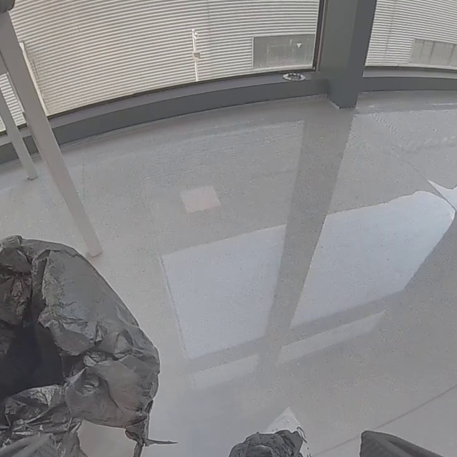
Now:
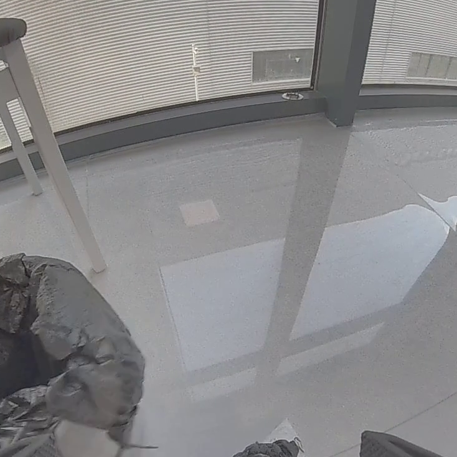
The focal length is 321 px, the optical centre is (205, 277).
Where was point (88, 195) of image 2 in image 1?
[84, 179]
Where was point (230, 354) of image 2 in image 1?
[230, 341]
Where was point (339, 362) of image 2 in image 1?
[343, 349]
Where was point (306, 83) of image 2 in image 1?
[308, 66]
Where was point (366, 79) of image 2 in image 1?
[369, 62]
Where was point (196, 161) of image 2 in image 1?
[195, 145]
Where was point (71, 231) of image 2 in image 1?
[67, 217]
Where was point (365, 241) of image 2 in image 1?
[369, 226]
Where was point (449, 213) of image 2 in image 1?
[455, 198]
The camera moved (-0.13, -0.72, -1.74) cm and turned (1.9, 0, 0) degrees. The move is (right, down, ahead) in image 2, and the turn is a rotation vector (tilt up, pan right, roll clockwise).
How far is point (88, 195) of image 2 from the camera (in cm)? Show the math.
Match in image 1: (84, 179)
Lens distortion: too large to triangulate
Depth ≈ 77.7 cm
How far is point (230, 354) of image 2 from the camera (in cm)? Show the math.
Match in image 1: (230, 341)
Lens distortion: small
With the camera's turn undone = (230, 341) rotated by (-1.9, 0, 0) degrees = (230, 352)
Disparity in y = 352 - 354 = -2 px, too small to triangulate
Depth ≈ 49.6 cm
